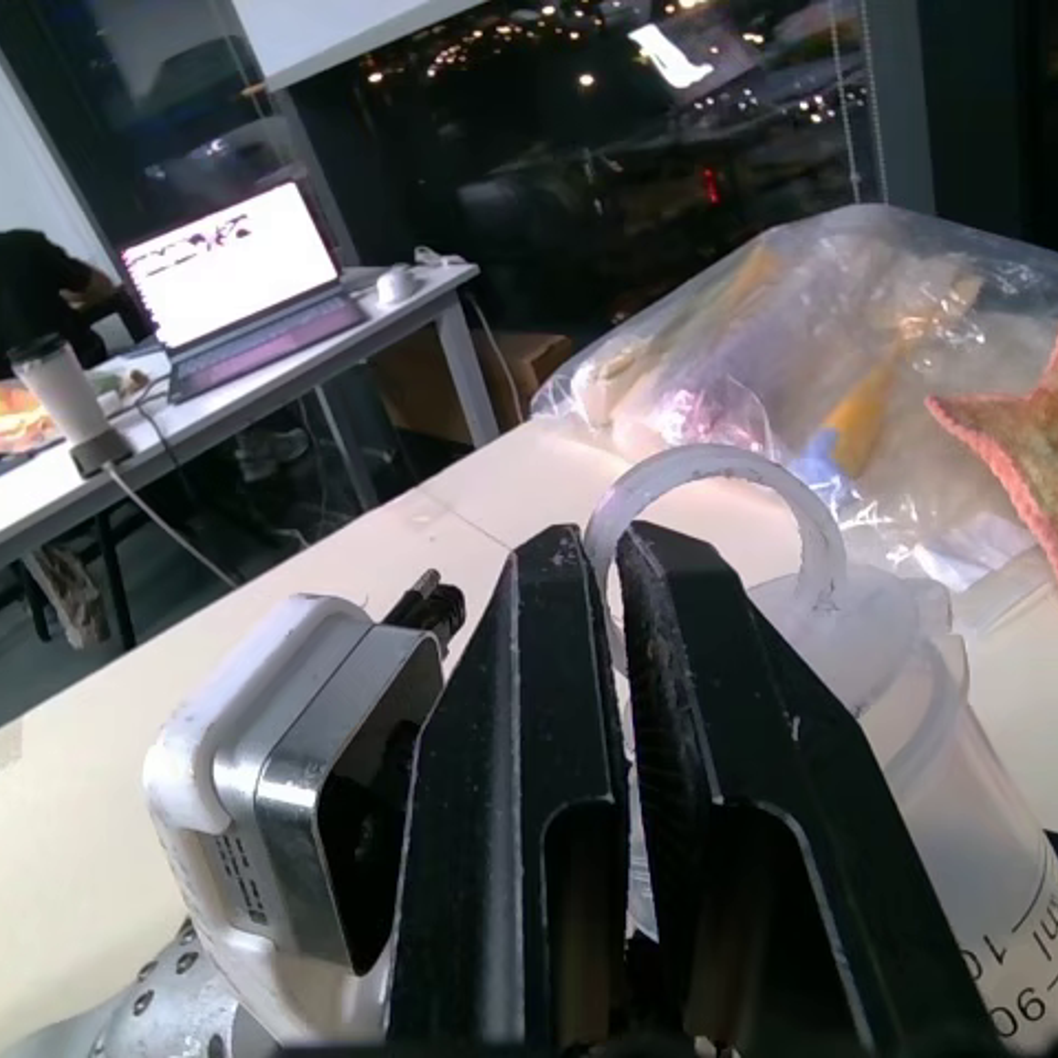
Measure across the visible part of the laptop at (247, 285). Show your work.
True span ≈ 33.6 cm
Endpoints: (158, 323), (328, 252)
Span in the image = √((328 - 158)² + (323 - 252)²) = 184 px
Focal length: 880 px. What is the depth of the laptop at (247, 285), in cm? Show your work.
Distance from the camera = focal length × true span / span in the image = 880 × 33.6 / 184 = 160.7 cm
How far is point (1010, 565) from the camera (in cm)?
41.4
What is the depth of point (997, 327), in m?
0.546
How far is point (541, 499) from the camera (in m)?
0.635
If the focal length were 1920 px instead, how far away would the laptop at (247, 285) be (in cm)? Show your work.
Distance from the camera = focal length × true span / span in the image = 1920 × 33.6 / 184 = 350.6 cm
